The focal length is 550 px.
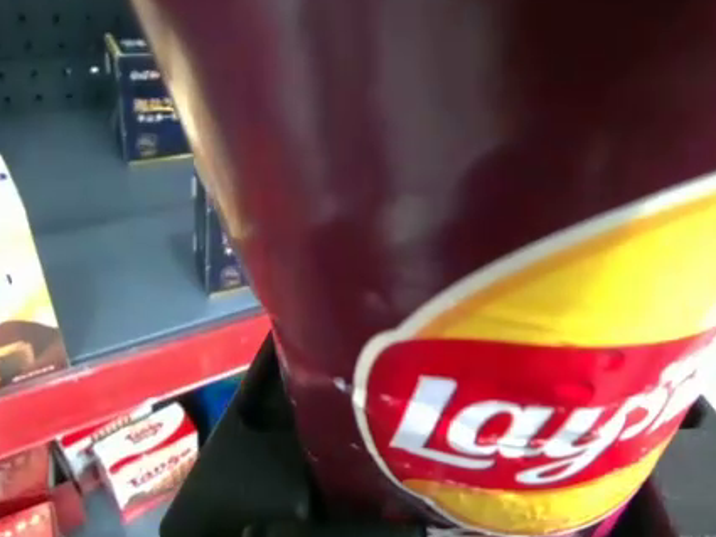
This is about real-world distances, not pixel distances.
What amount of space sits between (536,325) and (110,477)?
0.637m

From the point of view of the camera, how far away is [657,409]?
2.14 inches

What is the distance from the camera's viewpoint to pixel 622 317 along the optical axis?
0.146 ft

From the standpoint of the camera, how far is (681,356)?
49 millimetres

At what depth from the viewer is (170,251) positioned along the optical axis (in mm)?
449

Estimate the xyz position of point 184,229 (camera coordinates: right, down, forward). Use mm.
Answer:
(-141, -31, 468)

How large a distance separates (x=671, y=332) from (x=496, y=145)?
25mm

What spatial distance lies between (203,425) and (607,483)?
66.2cm

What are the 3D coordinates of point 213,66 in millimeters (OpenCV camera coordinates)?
(-10, -15, 42)

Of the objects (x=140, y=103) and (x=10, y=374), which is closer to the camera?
(x=10, y=374)

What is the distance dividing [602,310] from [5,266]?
1.015ft

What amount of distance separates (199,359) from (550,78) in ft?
1.337

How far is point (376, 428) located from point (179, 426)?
61.7 cm

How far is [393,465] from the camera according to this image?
2.50 inches

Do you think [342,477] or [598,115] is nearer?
[598,115]

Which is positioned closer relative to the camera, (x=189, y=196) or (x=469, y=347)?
(x=469, y=347)

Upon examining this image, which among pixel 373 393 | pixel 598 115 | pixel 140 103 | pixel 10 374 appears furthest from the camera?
pixel 140 103

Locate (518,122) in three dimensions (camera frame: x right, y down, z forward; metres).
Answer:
(0.010, -0.010, 0.035)

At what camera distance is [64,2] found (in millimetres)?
484

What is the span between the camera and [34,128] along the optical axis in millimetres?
514

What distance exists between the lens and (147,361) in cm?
39.0

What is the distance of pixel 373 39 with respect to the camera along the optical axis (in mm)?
35

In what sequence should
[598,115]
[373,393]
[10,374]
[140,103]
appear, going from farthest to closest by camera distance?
[140,103] → [10,374] → [373,393] → [598,115]
